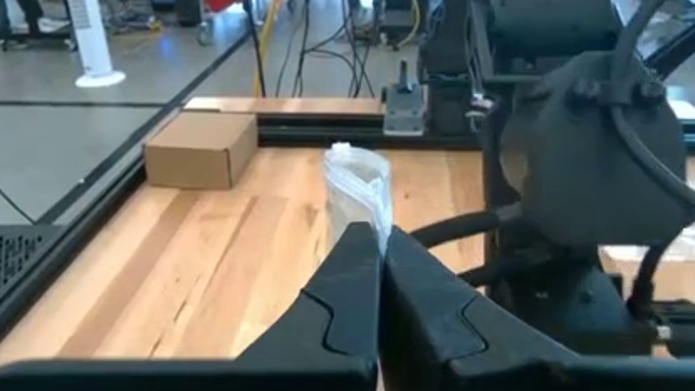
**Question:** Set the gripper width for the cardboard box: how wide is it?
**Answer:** Around 0.125 m.

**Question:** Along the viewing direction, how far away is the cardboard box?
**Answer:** Around 0.609 m.

